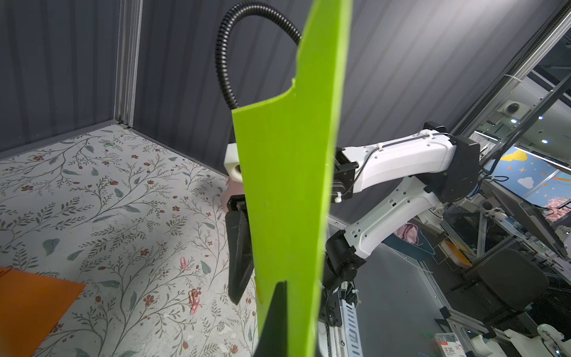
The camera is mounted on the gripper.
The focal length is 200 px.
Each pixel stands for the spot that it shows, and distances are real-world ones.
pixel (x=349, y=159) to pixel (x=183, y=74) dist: 59.4 cm.
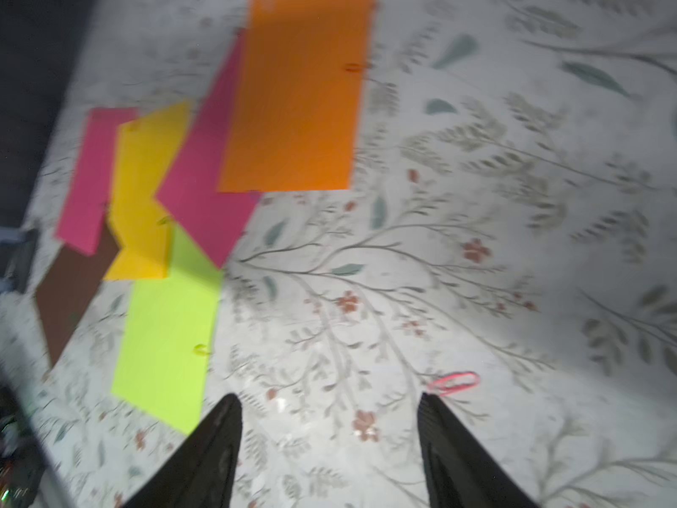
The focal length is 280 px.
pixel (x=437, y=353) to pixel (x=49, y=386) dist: 51.8 cm.
